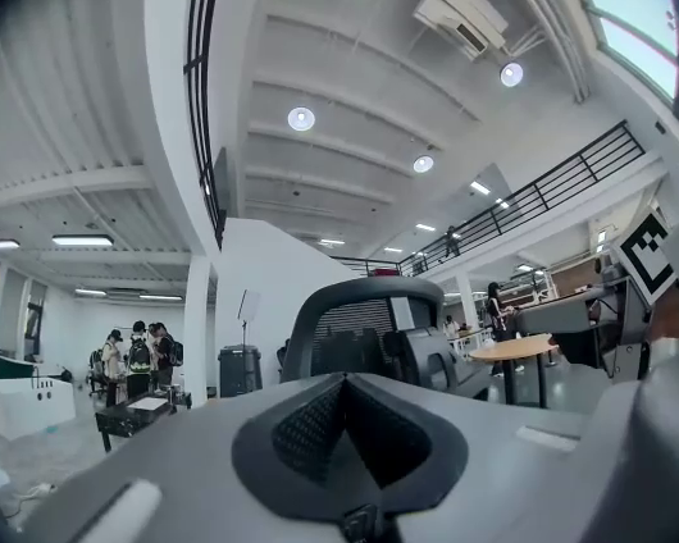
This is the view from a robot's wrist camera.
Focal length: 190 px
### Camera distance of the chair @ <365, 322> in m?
approximately 0.27 m

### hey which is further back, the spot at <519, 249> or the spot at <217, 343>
the spot at <519, 249>

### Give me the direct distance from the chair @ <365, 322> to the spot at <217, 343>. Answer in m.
approximately 3.55 m

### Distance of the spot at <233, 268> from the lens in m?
approximately 3.43 m

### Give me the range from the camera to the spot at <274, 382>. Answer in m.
approximately 3.03 m

